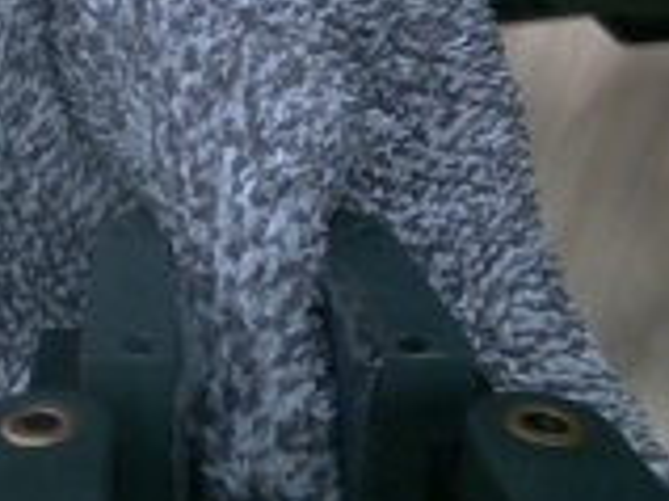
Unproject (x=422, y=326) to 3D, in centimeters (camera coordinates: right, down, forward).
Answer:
(0.7, 0.6, 8.1)

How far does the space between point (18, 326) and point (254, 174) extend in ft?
0.103

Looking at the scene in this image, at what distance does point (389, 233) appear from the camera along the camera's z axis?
0.321 feet

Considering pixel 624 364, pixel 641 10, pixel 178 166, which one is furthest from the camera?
pixel 624 364

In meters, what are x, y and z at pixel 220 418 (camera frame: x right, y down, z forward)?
(-0.011, 0.015, 0.084)

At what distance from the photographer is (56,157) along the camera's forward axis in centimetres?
10.2

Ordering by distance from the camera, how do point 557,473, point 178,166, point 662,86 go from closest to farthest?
point 557,473, point 178,166, point 662,86

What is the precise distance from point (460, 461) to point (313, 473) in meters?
0.015

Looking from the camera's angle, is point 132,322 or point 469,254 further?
point 469,254

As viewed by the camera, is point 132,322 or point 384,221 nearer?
point 132,322

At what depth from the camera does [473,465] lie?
0.071 m

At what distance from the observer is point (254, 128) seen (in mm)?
93

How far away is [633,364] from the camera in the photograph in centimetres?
18.4

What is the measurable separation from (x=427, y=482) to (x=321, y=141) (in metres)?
0.036

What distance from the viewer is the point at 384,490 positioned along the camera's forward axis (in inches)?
3.09

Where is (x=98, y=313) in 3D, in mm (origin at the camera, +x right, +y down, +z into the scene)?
(-21, 6, 79)

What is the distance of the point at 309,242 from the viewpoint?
0.092 meters

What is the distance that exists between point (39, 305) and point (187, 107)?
0.028 metres

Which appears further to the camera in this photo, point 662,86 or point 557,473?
point 662,86

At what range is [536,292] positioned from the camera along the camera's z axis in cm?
10.6

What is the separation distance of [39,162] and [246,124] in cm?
2.6

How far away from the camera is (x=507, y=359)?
102mm
